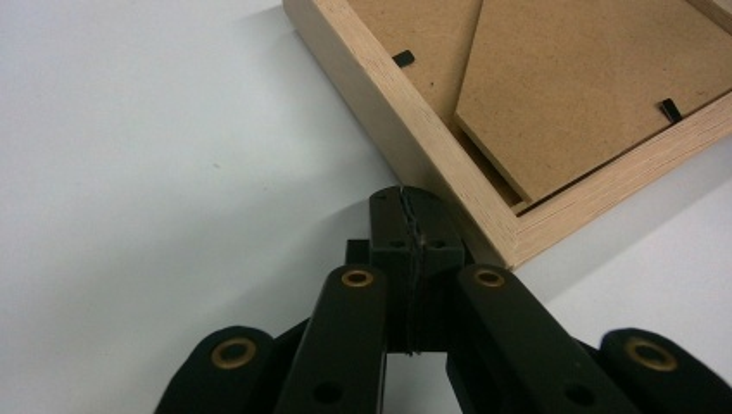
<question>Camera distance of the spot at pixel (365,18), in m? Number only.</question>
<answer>0.14</answer>
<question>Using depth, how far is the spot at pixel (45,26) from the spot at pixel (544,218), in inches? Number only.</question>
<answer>8</answer>
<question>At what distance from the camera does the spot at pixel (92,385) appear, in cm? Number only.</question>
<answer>10</answer>
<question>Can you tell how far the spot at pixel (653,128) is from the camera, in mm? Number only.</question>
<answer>124</answer>
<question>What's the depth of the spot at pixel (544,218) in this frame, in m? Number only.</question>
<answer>0.09</answer>
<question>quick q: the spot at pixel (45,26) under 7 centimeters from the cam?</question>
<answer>no</answer>
